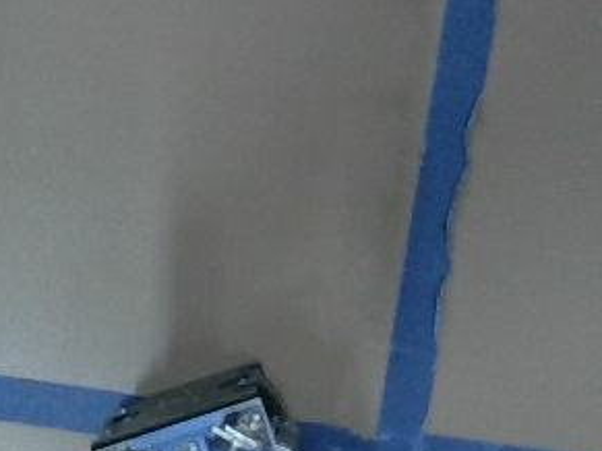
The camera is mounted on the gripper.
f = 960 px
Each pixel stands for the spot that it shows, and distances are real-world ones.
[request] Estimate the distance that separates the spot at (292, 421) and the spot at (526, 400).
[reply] Roughly 1.9 inches
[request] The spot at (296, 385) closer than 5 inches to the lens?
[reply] No
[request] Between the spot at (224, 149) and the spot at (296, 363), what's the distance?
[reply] Roughly 1.8 inches
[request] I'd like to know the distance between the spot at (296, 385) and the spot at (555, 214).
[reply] Roughly 2.4 inches
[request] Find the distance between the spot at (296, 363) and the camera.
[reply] Roughly 7.8 inches
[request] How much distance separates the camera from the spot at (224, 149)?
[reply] Roughly 7.6 inches
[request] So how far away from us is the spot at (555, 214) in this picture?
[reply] Roughly 7.7 inches
